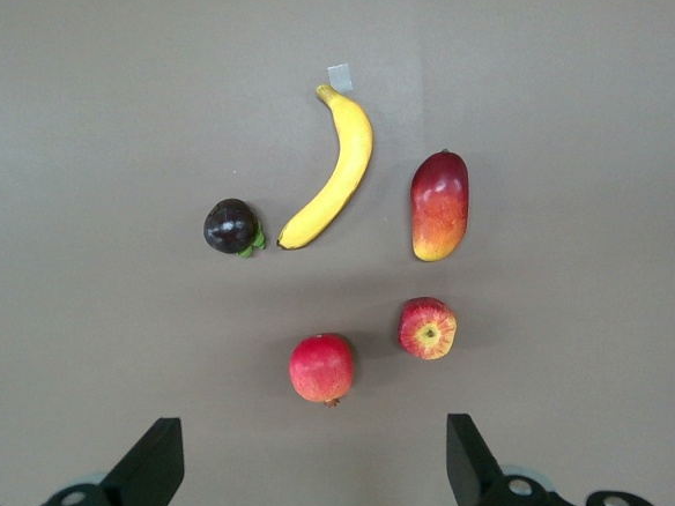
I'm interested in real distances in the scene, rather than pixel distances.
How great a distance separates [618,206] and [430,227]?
233 mm

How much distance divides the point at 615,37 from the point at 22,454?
0.912 metres

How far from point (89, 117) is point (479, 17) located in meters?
0.461

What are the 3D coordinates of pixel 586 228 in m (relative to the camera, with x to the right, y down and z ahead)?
(0.294, -0.029, 0.521)

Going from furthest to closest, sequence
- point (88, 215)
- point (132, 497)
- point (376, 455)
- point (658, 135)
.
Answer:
point (376, 455), point (88, 215), point (658, 135), point (132, 497)

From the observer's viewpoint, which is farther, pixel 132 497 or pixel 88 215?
pixel 88 215

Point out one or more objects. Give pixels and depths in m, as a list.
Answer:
- apple (429, 327): 0.491 m
- banana (332, 183): 0.494 m

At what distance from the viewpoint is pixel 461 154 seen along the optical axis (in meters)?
0.515

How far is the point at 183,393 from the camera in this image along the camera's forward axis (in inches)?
23.18

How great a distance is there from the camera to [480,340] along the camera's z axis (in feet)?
1.814

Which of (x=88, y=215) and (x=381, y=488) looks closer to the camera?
(x=88, y=215)

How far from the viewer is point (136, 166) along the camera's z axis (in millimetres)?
538

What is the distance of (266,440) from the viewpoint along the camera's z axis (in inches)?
23.41

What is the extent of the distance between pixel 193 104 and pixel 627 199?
1.694 feet

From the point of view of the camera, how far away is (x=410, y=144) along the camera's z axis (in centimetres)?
51.7

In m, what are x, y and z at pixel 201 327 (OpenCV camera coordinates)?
(-0.172, 0.095, 0.570)

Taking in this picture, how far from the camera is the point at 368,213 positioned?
533 mm

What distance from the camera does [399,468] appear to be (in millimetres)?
591
